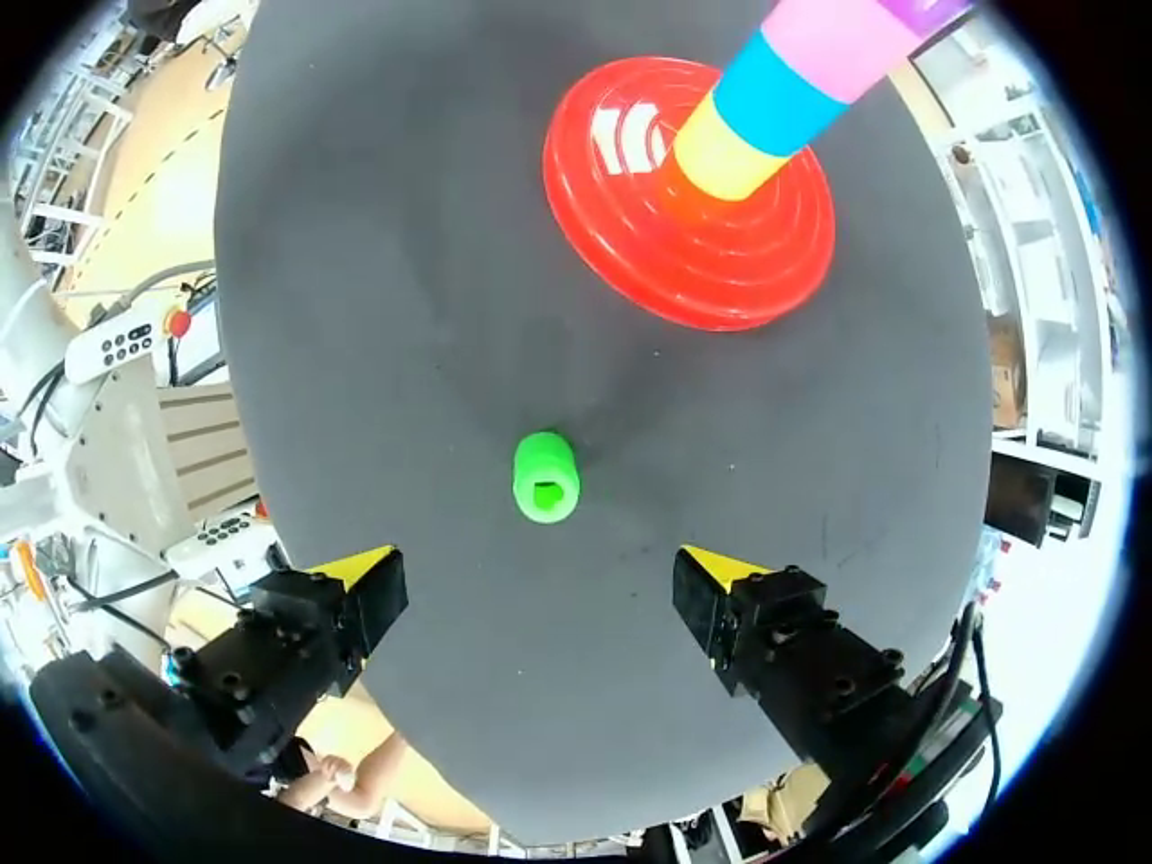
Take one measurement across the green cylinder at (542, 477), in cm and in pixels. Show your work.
Real size ≈ 2.2 cm
Opposite edges: (513, 477), (578, 477)
Apparent size = 578 − 513 = 65 px
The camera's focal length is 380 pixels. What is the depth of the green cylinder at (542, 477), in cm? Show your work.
Distance from the camera = focal length × real size ÷ apparent size = 380 × 2.2 ÷ 65 = 12.9 cm
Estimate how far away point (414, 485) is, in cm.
18.4
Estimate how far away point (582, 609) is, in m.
0.195
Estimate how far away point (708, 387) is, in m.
0.180
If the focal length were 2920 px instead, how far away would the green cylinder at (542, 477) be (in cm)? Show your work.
Distance from the camera = focal length × real size ÷ apparent size = 2920 × 2.2 ÷ 65 = 98.8 cm
